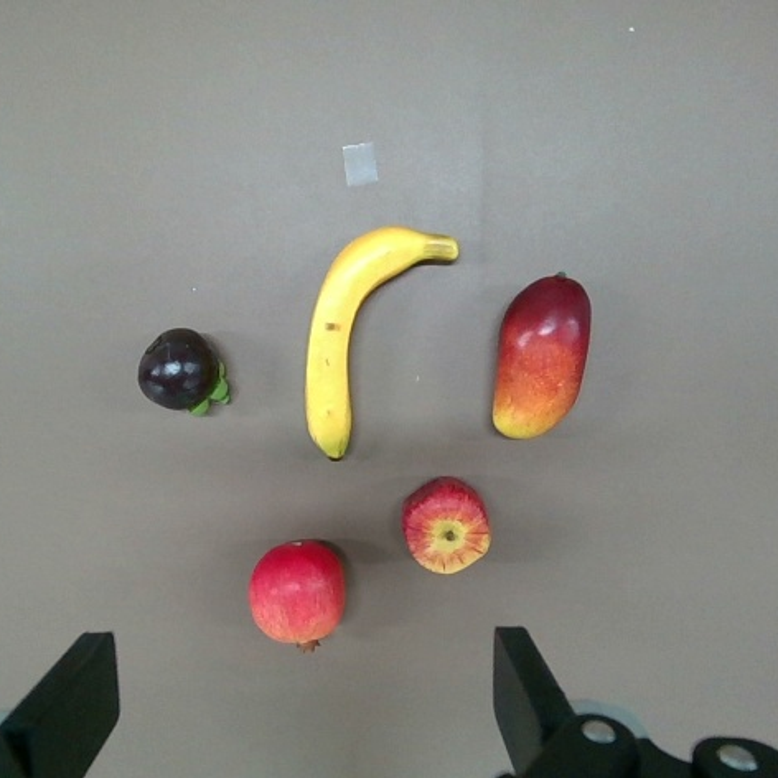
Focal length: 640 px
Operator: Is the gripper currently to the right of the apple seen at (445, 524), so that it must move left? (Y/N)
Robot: N.
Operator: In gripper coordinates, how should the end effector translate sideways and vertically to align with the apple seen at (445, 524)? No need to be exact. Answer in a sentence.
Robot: The sideways and vertical offset from the gripper's axis to the apple seen at (445, 524) is 0.08 metres to the right and 0.05 metres down.
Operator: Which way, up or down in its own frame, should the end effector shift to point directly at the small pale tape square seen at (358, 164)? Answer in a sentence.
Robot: In gripper coordinates, pointing straight at the small pale tape square seen at (358, 164) requires the gripper to move up.
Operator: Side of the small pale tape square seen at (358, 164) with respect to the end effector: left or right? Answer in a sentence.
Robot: Measured against the claw, the small pale tape square seen at (358, 164) lies right.
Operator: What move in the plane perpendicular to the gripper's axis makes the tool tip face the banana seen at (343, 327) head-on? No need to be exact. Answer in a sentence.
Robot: For a straight-on approach to the banana seen at (343, 327), shift the end effector 0.01 metres to the right and 0.09 metres up.
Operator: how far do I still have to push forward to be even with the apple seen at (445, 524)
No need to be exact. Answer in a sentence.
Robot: Along where the gripper points, the separation between its tips and the apple seen at (445, 524) is 0.30 metres.
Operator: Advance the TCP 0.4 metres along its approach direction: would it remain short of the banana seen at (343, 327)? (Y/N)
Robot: N.
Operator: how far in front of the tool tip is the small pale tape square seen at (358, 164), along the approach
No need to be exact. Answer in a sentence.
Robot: Ignoring sideways offset, the small pale tape square seen at (358, 164) is ahead of the fingertips along the gripper's pointing direction by 0.34 metres.
